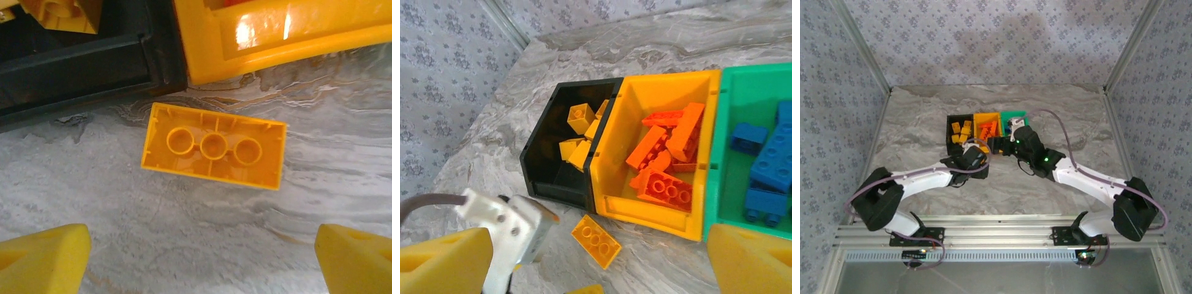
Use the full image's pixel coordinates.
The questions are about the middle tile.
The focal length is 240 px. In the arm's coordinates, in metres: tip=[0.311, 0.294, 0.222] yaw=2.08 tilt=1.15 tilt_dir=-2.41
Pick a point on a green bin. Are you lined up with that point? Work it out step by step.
Green bin: pixel (734, 202)
Going straight down, the gripper lands at: (689, 293)
Error right in the picture ≈ 0.067 m
Error up in the picture ≈ 0.079 m
Picture right, in the arm's axes = (cos(yaw), sin(yaw)) = (cos(2.08), sin(2.08)) = (-0.487, 0.873)
Picture up, in the arm's axes = (-sin(yaw), cos(yaw)) = (-0.873, -0.487)
Move = error right × picture right + error up × picture up = 0.067 × (-0.487, 0.873) + 0.079 × (-0.873, -0.487) = (-0.102, 0.020) m
Goal = tip + move = (0.311, 0.294) + (-0.102, 0.020) = (0.209, 0.314) m
Distance to move = √((-0.102)² + 0.020²) = 0.104 m
Lined up (within 0.02 m)? 0.104 ≥ 0.02, so no
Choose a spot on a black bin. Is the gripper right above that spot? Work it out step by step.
Black bin: pixel (556, 159)
Going straight down, the gripper lands at: (689, 293)
Error right in the picture ≈ -0.159 m
Error up in the picture ≈ 0.195 m
Picture right, in the arm's axes = (cos(yaw), sin(yaw)) = (cos(2.08), sin(2.08)) = (-0.487, 0.873)
Picture up, in the arm's axes = (-sin(yaw), cos(yaw)) = (-0.873, -0.487)
Move = error right × picture right + error up × picture up = -0.159 × (-0.487, 0.873) + 0.195 × (-0.873, -0.487) = (-0.093, -0.234) m
Goal = tip + move = (0.311, 0.294) + (-0.093, -0.234) = (0.218, 0.060) m
Distance to move = √((-0.093)² + (-0.234)²) = 0.252 m
Lined up (within 0.02 m)? 0.252 ≥ 0.02, so no
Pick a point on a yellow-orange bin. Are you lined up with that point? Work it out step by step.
Yellow-orange bin: pixel (657, 208)
Going straight down, the gripper lands at: (689, 293)
Error right in the picture ≈ -0.008 m
Error up in the picture ≈ 0.072 m
Picture right, in the arm's axes = (cos(yaw), sin(yaw)) = (cos(2.08), sin(2.08)) = (-0.487, 0.873)
Picture up, in the arm's axes = (-sin(yaw), cos(yaw)) = (-0.873, -0.487)
Move = error right × picture right + error up × picture up = -0.008 × (-0.487, 0.873) + 0.072 × (-0.873, -0.487) = (-0.059, -0.042) m
Goal = tip + move = (0.311, 0.294) + (-0.059, -0.042) = (0.252, 0.252) m
Distance to move = √((-0.059)² + (-0.042)²) = 0.072 m
Lined up (within 0.02 m)? 0.072 ≥ 0.02, so no
